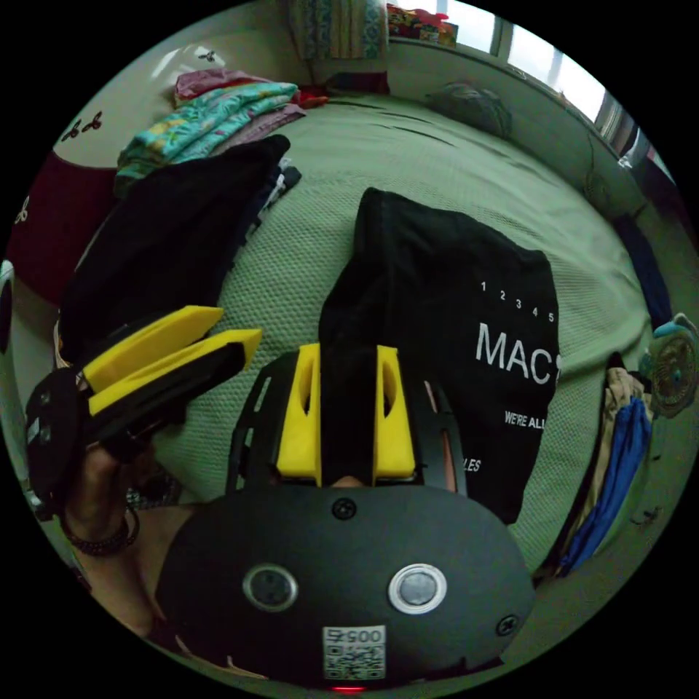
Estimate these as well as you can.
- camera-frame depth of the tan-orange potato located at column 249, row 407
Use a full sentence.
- I don't see the tan-orange potato anywhere in the frame.
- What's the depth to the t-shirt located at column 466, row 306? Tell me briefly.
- Looks like 18.3 centimetres.
